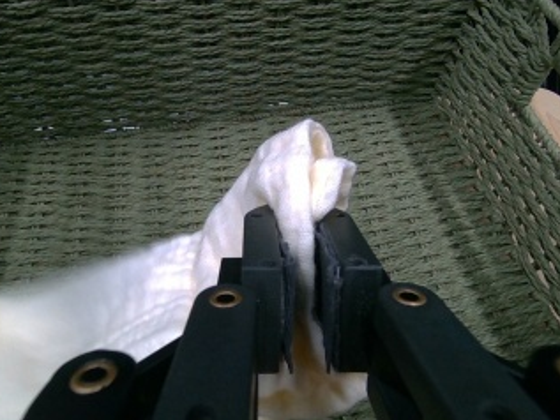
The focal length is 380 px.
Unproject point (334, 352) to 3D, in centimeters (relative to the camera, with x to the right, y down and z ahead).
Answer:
(1.1, 3.0, 8.0)

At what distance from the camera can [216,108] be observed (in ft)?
1.008

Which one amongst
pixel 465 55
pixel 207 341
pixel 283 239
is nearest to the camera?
pixel 207 341

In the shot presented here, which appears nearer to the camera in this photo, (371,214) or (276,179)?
(276,179)

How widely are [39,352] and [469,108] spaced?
33.4 cm

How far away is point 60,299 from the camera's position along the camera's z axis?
234 millimetres

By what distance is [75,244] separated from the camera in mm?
256

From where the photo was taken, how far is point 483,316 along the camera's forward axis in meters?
0.237

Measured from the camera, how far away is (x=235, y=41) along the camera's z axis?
0.265 m

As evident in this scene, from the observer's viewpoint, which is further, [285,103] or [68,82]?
[285,103]

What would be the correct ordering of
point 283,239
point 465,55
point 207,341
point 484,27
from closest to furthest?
point 207,341
point 283,239
point 484,27
point 465,55

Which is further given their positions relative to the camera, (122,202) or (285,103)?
(285,103)

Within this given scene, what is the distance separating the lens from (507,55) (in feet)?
0.822

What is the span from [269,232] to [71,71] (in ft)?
0.798

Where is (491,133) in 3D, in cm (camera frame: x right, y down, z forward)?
(14.8, -5.4, 27.5)

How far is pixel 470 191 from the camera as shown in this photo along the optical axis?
292 millimetres

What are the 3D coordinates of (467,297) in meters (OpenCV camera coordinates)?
(0.117, 0.055, 0.244)

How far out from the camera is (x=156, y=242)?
10.17 inches

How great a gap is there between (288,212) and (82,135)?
0.891 feet

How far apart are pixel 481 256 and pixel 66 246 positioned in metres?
0.281

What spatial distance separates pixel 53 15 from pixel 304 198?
0.228m

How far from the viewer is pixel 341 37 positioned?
0.913 feet

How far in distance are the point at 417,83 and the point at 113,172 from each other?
258 mm
